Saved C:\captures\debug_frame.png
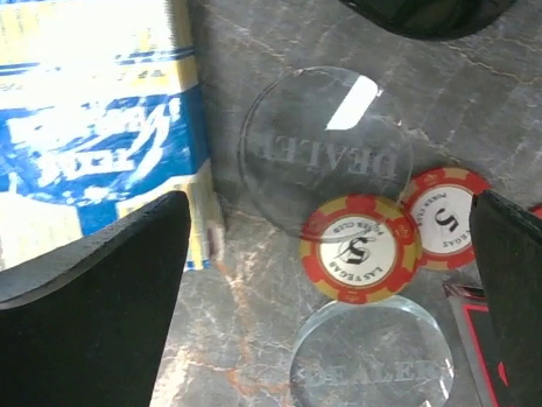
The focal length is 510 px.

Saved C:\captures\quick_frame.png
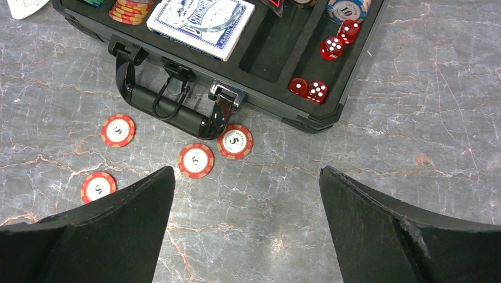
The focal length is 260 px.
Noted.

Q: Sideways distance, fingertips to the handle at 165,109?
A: 0.088 metres to the left
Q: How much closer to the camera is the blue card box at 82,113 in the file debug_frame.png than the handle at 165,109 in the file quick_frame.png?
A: 0.126 metres
